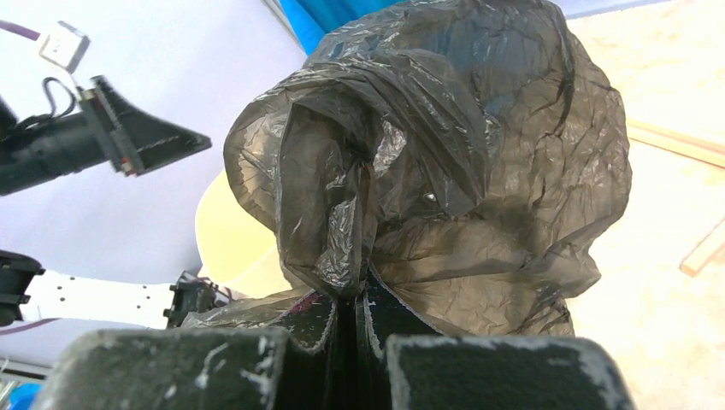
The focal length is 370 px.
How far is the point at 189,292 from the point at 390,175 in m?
0.614

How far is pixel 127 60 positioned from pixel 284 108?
0.879m

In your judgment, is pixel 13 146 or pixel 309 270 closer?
pixel 309 270

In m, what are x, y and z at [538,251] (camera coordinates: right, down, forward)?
(0.081, 0.020, 0.171)

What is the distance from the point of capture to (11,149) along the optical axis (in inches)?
13.78

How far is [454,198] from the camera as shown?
0.122 meters

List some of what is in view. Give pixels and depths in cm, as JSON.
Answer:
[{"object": "bag", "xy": [445, 154], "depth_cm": 11.6}]

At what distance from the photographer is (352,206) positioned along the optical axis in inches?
4.17

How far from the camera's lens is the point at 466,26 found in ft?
0.501

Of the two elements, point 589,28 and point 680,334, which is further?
point 589,28

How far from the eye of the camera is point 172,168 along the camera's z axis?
0.889 metres

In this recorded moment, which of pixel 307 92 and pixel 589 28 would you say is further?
pixel 589 28

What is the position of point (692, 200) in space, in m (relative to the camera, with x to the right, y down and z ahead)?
(0.377, -0.008, 0.418)

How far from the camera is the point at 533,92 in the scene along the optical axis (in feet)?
0.546

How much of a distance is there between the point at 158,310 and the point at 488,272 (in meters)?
0.592

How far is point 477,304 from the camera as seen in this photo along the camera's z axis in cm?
15.8

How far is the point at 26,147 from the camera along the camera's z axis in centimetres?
35.4

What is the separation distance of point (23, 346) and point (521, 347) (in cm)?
106.8
